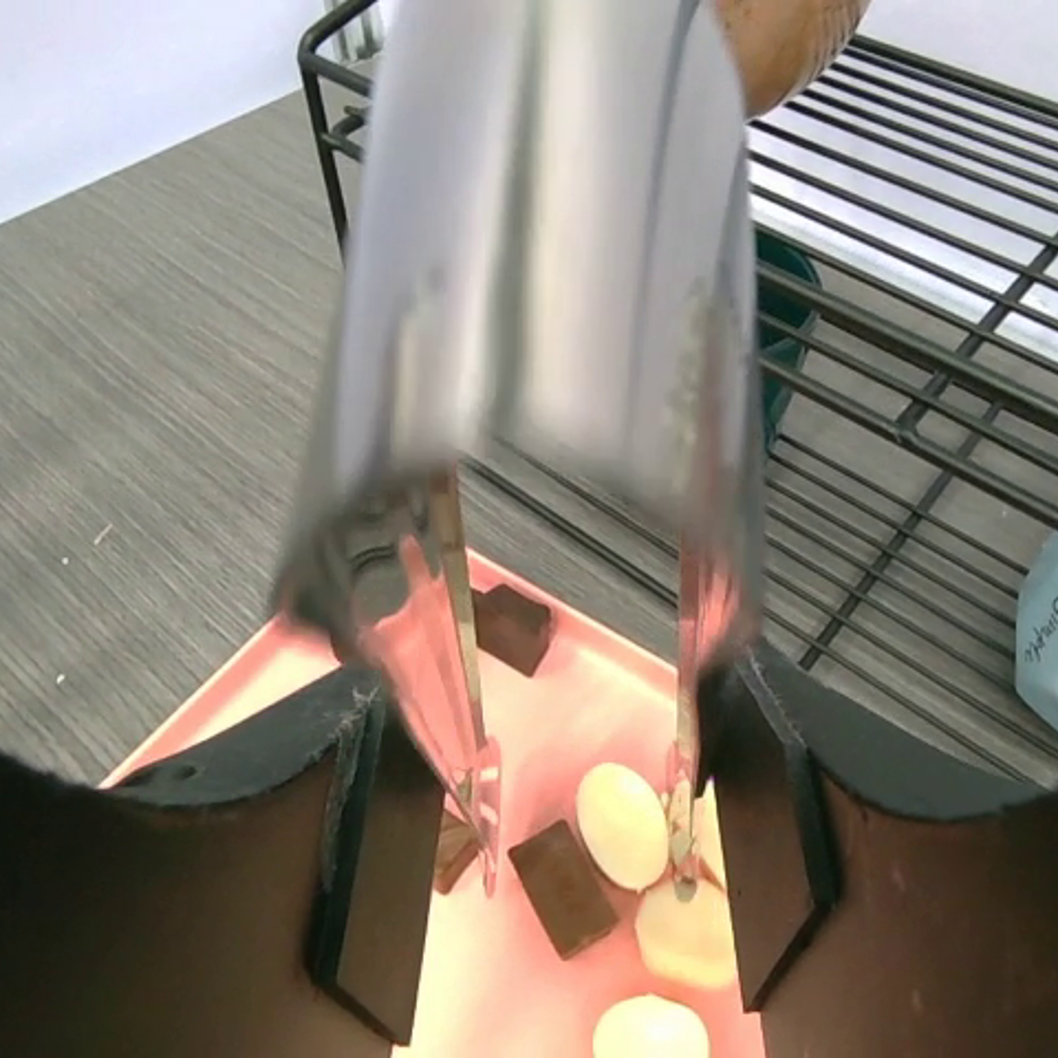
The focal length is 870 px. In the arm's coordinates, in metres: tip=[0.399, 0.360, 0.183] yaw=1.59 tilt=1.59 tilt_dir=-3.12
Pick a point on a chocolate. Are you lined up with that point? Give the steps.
Chocolate: pixel (556, 871)
Where the gripper would land if it went straight down: (573, 903)
Gap right in the picture ≈ -0.006 m
Gap up in the picture ≈ 0.009 m
Picture right, in the arm's axes = (cos(yaw), sin(yaw)) = (cos(1.59), sin(1.59)) = (-0.019, 1.000)
Picture up, in the arm's axes = (-sin(yaw), cos(yaw)) = (-1.000, -0.019)
Move = gap right * picture right + gap up * picture up = -0.006 * (-0.019, 1.000) + 0.009 * (-1.000, -0.019) = (-0.009, -0.006) m
Goal = tip + move = (0.399, 0.360) + (-0.009, -0.006) = (0.390, 0.354) m
Distance to move = sqrt((-0.009)^2 + (-0.006)^2) = 0.011 m
Lined up (within 0.02 m)? 0.011 < 0.02, so yes
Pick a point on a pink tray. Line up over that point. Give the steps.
Pink tray: pixel (501, 997)
Where the gripper would land if it went straight down: (573, 903)
Gap right in the picture ≈ -0.021 m
Gap up in the picture ≈ -0.024 m
Picture right, in the arm's axes = (cos(yaw), sin(yaw)) = (cos(1.59), sin(1.59)) = (-0.019, 1.000)
Picture up, in the arm's axes = (-sin(yaw), cos(yaw)) = (-1.000, -0.019)
Move = gap right * picture right + gap up * picture up = -0.021 * (-0.019, 1.000) + (-0.024) * (-1.000, -0.019) = (0.024, -0.021) m
Goal = tip + move = (0.399, 0.360) + (0.024, -0.021) = (0.423, 0.339) m
Distance to move = sqrt(0.024^2 + (-0.021)^2) = 0.032 m
Lined up before the move (within 0.02 m)? 0.032 >= 0.02, so no
